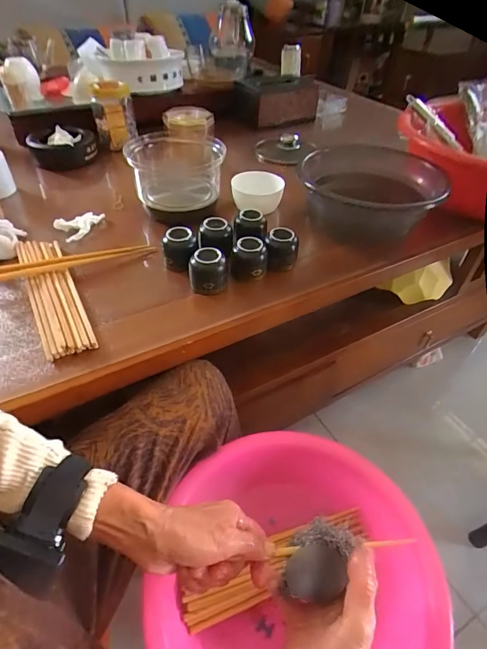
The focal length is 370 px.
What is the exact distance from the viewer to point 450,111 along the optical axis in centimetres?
80.5

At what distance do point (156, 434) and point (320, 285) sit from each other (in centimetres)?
31.0

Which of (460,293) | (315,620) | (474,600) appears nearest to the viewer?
(315,620)

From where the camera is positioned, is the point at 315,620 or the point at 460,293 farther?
the point at 460,293

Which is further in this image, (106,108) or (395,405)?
(395,405)

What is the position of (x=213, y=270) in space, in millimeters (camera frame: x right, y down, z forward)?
(-39, -71, 493)

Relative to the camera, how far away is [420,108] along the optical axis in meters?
0.737

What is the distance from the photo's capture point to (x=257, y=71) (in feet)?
3.931

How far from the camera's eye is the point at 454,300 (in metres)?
0.861

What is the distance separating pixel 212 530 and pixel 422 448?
29.82 inches

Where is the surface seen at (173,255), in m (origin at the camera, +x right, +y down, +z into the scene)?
(-0.102, -0.102, 0.546)

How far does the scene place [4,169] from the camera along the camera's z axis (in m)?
0.673

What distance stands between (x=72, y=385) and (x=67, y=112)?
0.767 meters

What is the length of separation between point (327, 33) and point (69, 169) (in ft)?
7.394

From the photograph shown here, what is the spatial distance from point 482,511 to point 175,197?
900 mm

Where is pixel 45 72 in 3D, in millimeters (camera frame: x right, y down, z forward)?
(-573, -730, 1076)

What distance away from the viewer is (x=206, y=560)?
11.74 inches

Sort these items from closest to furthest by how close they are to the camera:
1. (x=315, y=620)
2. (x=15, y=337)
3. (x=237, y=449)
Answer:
(x=315, y=620) < (x=15, y=337) < (x=237, y=449)

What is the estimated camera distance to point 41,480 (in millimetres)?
283

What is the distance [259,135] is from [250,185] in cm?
44.3

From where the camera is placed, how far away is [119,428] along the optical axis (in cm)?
41.4

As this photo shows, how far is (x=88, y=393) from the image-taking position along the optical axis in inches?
16.87

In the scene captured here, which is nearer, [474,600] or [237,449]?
[237,449]
